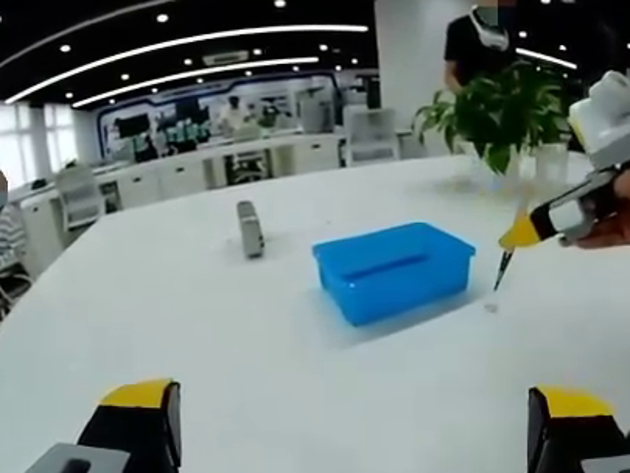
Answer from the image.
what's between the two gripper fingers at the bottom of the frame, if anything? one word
Nothing
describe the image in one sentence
A white table in a bright office has an open blue bin, a small grey object and a leafy plant on it, with yellow-and-black gripper tips at the bottom edge and another yellow-tipped tool reaching in from the right.
distance camera the point at column 199, row 338
I need it in meters. Just the number.
0.34
Camera-to-point at column 248, row 49 range? I need it in meters. Just the number.
4.70
How far does the leafy plant at column 503, row 111 lie from the point of view of this shot? I need it in meters. Just the number.
0.59
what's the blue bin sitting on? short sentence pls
The blue bin is on the white table.
For this photo, is the point at column 91, row 190 or the point at column 304, row 283 closer to the camera?
point at column 304, row 283
